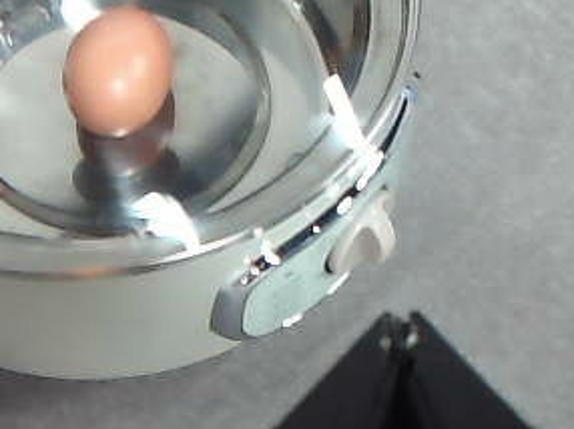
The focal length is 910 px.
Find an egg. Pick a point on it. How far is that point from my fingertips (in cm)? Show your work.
Where the fingertips would meet: at (399, 343), depth ~ 13.3 cm
Egg: at (119, 63), depth ~ 36.4 cm
Ahead = object depth - fingertip depth = 36.4 - 13.3 = 23.1 cm
Right of the fingertips ~ -11.2 cm
Down from the fingertips ~ -6.6 cm
Straight-line distance = sqrt(ahead**2 + right**2 + down**2) = sqrt(23.1**2 + (-11.2)**2 + (-6.6)**2) = 26.5 cm
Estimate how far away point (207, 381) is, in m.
0.407
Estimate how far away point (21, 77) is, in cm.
41.9
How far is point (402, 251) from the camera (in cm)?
45.1
